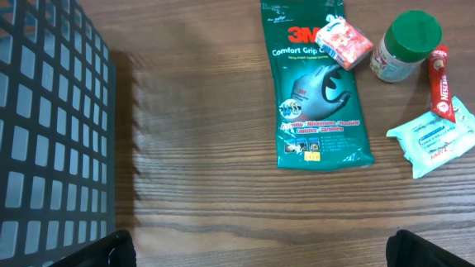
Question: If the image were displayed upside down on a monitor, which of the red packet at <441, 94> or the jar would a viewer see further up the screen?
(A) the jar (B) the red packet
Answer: B

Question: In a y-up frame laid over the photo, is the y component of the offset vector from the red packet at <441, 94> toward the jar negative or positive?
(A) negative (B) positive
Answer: B

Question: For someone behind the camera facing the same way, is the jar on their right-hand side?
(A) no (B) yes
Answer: B

